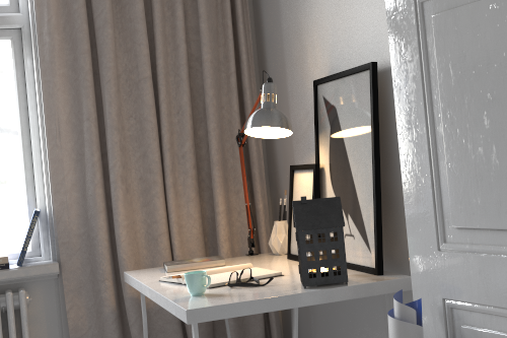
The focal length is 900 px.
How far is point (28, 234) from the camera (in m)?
3.417
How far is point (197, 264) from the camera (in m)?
3.223
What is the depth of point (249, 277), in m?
2.596
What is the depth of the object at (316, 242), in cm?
251.6
